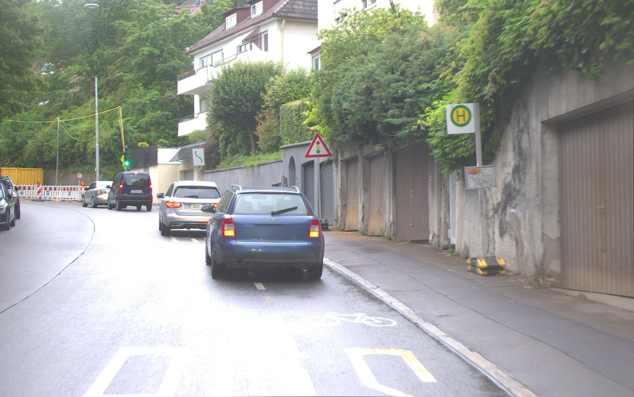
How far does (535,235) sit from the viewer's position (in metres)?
16.4

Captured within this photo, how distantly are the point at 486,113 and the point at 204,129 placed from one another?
169 feet

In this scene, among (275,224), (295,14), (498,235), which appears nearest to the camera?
(275,224)

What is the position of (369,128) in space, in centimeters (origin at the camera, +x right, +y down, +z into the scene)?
(120, -144, 2482)

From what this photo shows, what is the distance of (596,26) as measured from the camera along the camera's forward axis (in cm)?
1263

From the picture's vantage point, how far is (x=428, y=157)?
24186 millimetres

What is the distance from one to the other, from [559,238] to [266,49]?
1996 inches

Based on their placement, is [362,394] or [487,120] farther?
[487,120]

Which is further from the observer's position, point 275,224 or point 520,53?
point 275,224

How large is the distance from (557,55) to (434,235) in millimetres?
9203

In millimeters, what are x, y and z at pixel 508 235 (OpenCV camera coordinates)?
(3071, 636, 17919)

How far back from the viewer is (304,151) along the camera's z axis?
3995 cm

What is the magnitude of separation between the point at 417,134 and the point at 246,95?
104ft

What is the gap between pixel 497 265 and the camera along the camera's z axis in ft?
56.2

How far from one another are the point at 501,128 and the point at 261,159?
105ft

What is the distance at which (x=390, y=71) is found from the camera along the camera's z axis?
22.5 meters

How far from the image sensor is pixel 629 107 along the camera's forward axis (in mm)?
13448

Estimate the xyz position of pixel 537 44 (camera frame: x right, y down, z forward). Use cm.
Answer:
(293, -195, 1491)

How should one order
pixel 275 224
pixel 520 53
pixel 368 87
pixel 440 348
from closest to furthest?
pixel 440 348 < pixel 520 53 < pixel 275 224 < pixel 368 87

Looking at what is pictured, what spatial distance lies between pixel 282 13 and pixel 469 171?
149 ft

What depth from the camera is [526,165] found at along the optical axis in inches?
668

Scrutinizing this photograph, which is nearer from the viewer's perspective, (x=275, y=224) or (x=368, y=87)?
(x=275, y=224)

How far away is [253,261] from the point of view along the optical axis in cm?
1670
